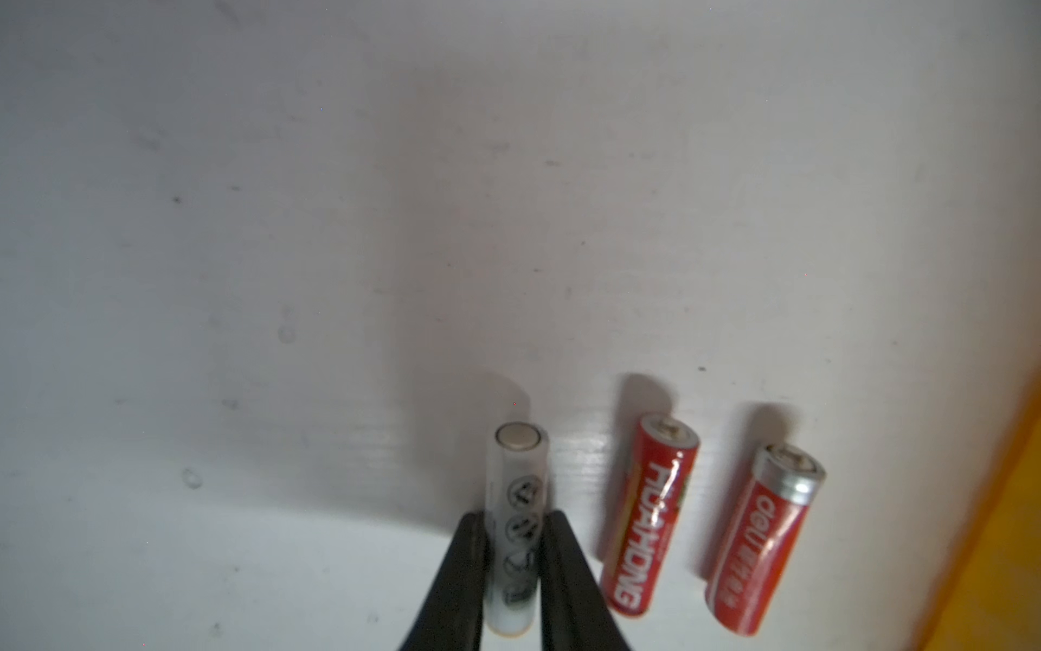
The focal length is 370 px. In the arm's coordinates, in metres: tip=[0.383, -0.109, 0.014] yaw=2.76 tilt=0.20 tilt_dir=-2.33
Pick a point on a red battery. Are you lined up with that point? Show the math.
Red battery: pixel (786, 480)
Where the gripper would land: (516, 525)
Error right in the picture ≈ 0.059 m
Error up in the picture ≈ 0.018 m
Picture right, in the arm's axes = (cos(yaw), sin(yaw)) = (cos(2.76), sin(2.76)) = (-0.928, 0.372)
Picture up, in the arm's axes = (-sin(yaw), cos(yaw)) = (-0.372, -0.928)
Move = error right · picture right + error up · picture up = 0.059 · (-0.928, 0.372) + 0.018 · (-0.372, -0.928) = (-0.061, 0.005) m
New position = tip + move = (0.383, -0.109) + (-0.061, 0.005) = (0.322, -0.104) m
Distance to move = √((-0.061)² + 0.005²) = 0.061 m
Lined up (within 0.02 m)? 0.061 ≥ 0.02, so no
